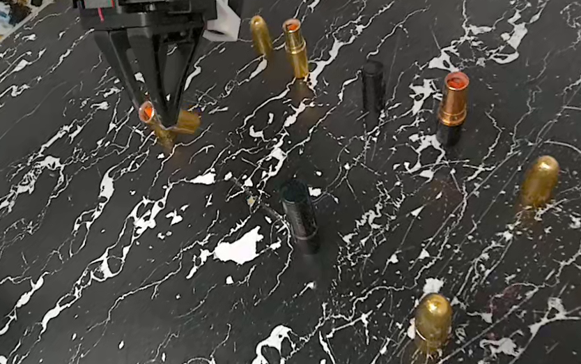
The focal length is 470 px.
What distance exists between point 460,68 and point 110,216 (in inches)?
13.51

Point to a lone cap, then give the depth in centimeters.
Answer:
[432,321], 27.9 centimeters

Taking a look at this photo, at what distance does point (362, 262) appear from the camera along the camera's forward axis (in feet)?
1.204

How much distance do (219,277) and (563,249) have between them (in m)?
0.247

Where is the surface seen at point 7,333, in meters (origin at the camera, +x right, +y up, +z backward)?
(-0.241, -0.119, -0.385)

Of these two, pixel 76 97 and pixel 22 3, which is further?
pixel 22 3

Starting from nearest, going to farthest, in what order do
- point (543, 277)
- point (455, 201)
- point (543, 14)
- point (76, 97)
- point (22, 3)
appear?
1. point (543, 277)
2. point (455, 201)
3. point (543, 14)
4. point (76, 97)
5. point (22, 3)

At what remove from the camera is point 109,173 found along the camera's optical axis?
447 millimetres

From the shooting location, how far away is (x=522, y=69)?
424mm

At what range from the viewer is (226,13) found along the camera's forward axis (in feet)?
1.226

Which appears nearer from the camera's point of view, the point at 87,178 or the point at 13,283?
the point at 13,283

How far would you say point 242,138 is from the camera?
0.441m

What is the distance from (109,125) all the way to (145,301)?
192mm

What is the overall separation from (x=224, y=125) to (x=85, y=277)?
179 mm

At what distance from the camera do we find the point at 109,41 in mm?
309

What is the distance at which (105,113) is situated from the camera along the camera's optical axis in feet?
1.597

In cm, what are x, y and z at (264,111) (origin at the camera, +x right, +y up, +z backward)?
(-2.8, 6.5, -45.1)

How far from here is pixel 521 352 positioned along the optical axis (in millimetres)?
324
